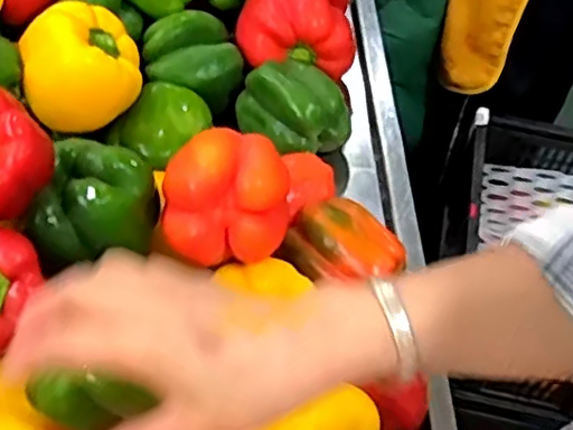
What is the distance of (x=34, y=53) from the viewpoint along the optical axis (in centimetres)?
56.1

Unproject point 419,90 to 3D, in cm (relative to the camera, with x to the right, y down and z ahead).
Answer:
(21.5, -20.3, 116.2)

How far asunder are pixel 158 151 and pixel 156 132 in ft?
0.06

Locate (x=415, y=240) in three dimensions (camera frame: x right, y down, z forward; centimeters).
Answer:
(11.3, 2.2, 62.3)

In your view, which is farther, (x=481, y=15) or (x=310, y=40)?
(x=481, y=15)

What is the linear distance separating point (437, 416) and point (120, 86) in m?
0.36

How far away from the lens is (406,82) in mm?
1142

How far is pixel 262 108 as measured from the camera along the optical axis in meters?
0.66

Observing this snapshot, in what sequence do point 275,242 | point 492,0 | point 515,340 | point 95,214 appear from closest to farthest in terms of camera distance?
point 515,340, point 95,214, point 275,242, point 492,0

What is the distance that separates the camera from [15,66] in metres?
0.57

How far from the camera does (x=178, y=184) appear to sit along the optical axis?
1.630ft

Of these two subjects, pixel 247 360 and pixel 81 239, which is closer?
pixel 247 360

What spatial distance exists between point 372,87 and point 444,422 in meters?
0.37

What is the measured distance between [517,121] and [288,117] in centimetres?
55.1

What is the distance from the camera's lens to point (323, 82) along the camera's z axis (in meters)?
0.67

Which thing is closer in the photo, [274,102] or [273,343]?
[273,343]

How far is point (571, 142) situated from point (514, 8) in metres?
0.22

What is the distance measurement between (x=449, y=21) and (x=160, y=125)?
2.113 ft

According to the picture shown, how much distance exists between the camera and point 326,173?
620mm

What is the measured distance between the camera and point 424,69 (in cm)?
113.4

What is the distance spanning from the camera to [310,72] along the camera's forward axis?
670mm

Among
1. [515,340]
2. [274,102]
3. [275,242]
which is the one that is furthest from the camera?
[274,102]

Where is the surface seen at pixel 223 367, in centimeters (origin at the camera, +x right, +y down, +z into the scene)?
(-2.7, 6.6, 30.8)
